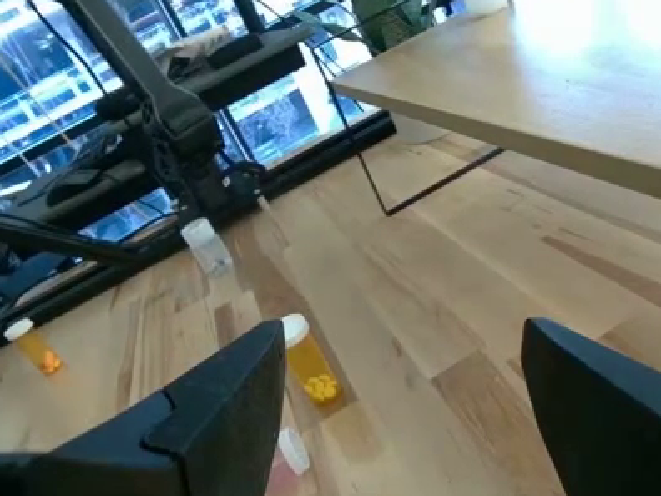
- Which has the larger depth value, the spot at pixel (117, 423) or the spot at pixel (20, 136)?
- the spot at pixel (20, 136)
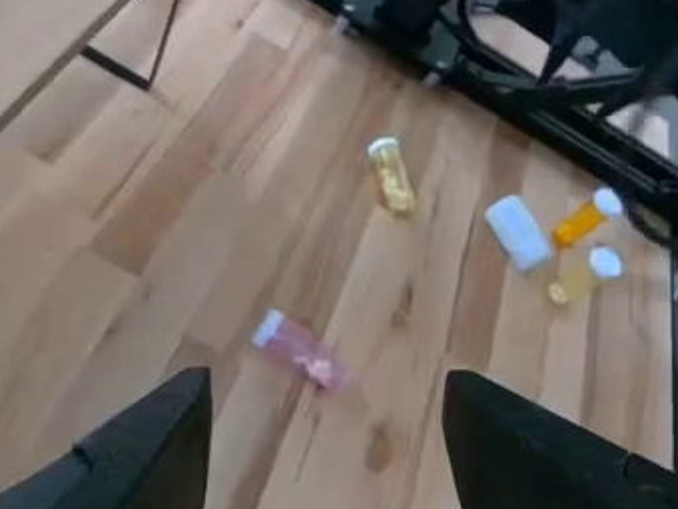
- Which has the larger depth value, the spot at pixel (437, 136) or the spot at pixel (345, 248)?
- the spot at pixel (437, 136)
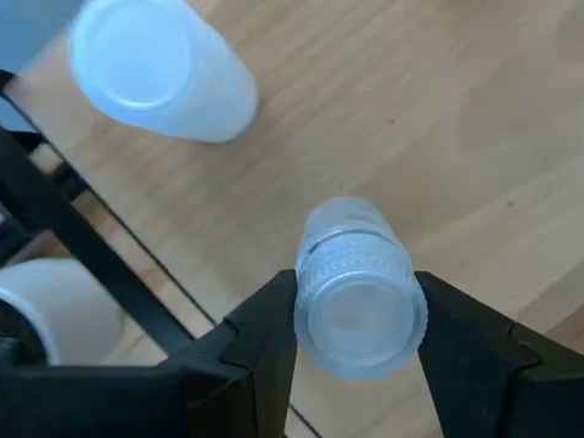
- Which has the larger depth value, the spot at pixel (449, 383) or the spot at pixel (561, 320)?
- the spot at pixel (561, 320)
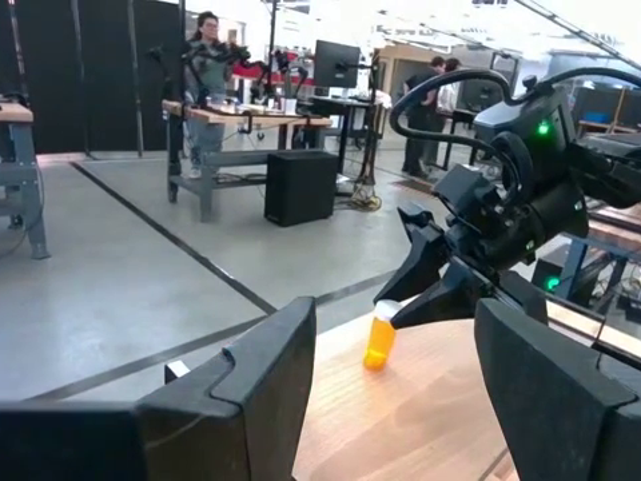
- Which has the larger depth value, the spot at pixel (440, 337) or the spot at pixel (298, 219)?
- the spot at pixel (298, 219)
